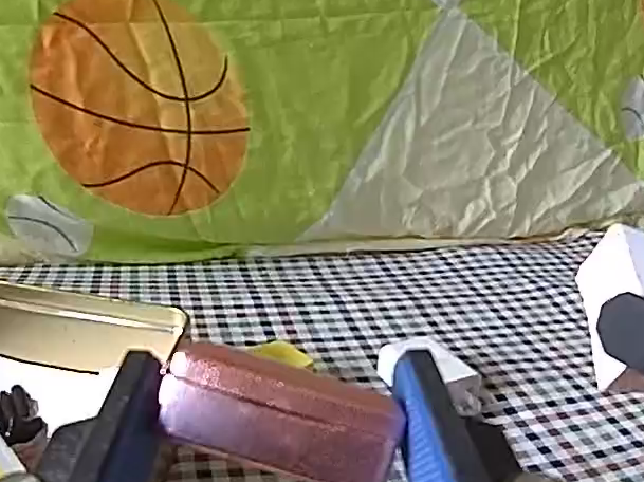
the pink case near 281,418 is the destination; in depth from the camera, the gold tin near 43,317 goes closer
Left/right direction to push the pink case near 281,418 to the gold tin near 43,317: left.
